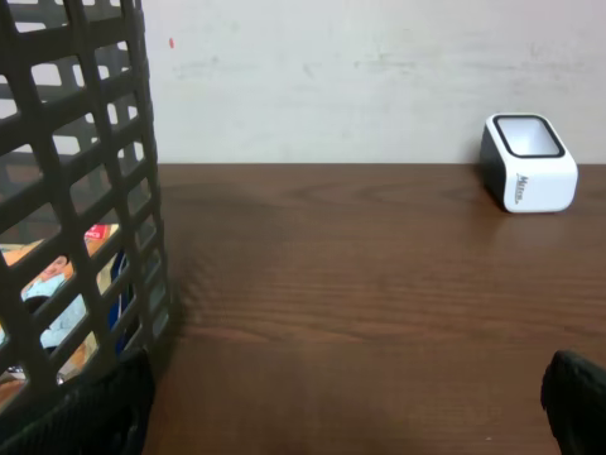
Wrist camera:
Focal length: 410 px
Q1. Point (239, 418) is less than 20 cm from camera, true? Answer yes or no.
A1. No.

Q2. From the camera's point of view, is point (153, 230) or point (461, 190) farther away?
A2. point (461, 190)

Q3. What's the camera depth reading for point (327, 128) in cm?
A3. 59.2

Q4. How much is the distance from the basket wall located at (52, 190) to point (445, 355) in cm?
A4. 26.7

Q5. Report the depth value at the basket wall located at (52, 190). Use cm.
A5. 16.1

